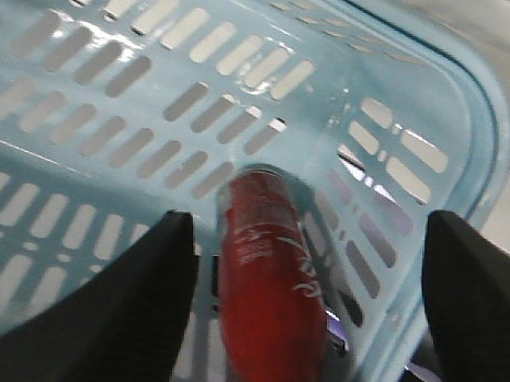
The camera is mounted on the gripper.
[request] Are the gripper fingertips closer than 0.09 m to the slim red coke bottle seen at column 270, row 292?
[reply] No
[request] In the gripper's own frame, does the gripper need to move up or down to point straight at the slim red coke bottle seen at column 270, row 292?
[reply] Down
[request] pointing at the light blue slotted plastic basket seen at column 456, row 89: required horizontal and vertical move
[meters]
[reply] 0.056 m right, then 0.008 m up
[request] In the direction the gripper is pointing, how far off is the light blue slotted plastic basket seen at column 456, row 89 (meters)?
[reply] Approx. 0.091 m
